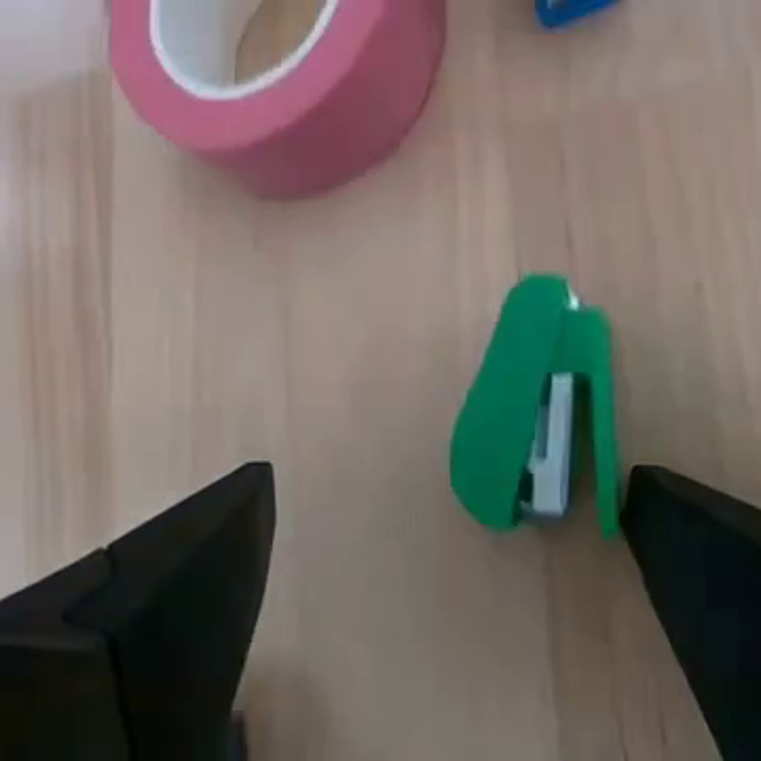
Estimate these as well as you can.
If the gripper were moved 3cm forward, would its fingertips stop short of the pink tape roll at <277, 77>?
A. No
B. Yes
A. No

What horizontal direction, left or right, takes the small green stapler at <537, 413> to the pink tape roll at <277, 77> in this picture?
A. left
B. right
A. left

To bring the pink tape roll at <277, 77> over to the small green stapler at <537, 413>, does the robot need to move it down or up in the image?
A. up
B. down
B. down

